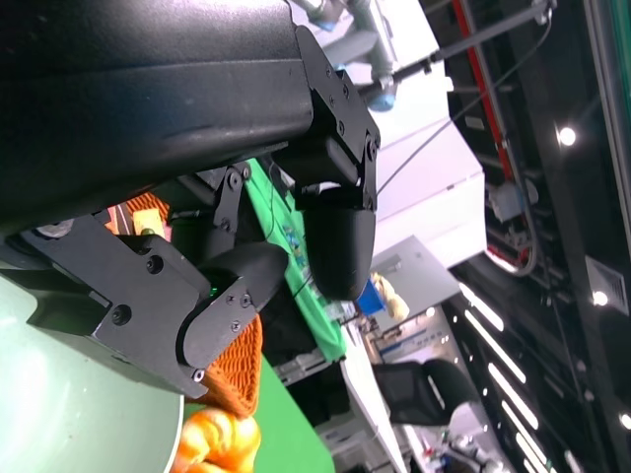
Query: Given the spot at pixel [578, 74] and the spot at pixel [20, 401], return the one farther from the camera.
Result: The spot at pixel [578, 74]
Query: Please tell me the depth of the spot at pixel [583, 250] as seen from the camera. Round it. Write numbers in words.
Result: Three hundred seventy-three centimetres
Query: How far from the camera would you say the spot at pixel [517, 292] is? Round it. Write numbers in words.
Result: Five hundred one centimetres
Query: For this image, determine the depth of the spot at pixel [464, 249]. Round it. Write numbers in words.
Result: Two hundred forty-eight centimetres
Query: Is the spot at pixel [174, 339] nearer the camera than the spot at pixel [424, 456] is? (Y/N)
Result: Y
